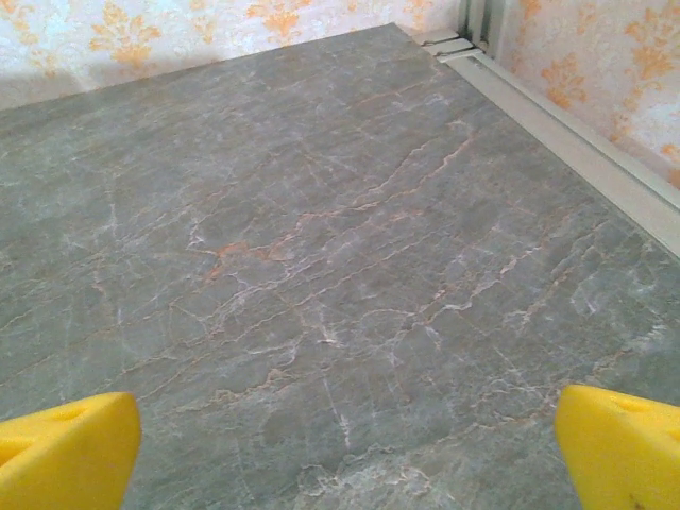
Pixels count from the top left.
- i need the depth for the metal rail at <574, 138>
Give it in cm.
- 29.7cm
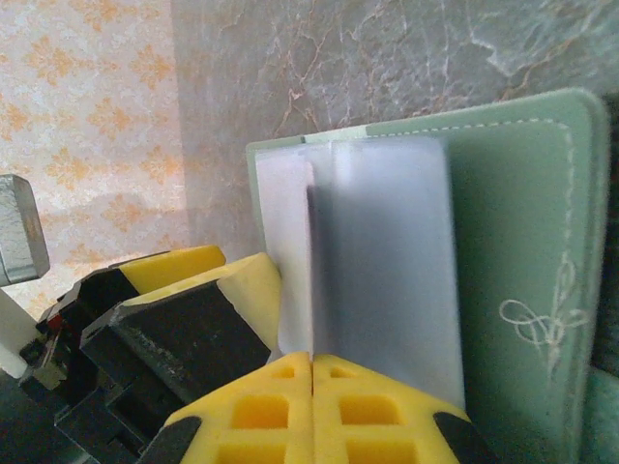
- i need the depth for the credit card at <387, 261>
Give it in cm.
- 9.3cm
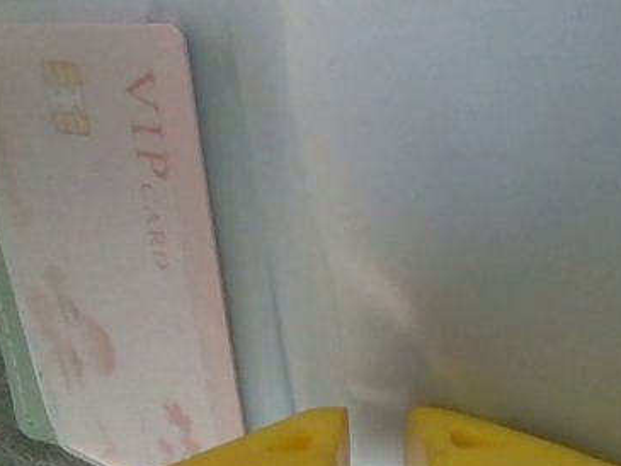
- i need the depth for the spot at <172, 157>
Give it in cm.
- 9.8cm
